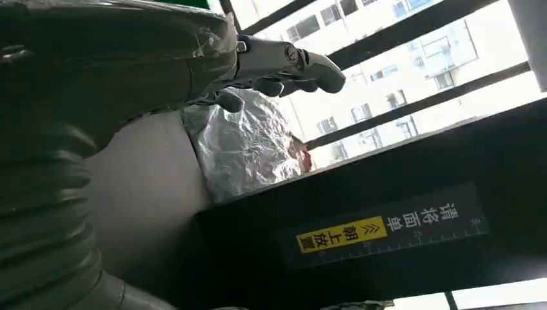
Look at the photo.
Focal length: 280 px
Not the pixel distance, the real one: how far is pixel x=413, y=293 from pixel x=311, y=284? I'd say 9.5 cm.
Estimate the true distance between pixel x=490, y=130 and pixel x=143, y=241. About 30.9 cm apart.
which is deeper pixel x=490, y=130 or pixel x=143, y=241 Pixel x=143, y=241 is the more distant one.
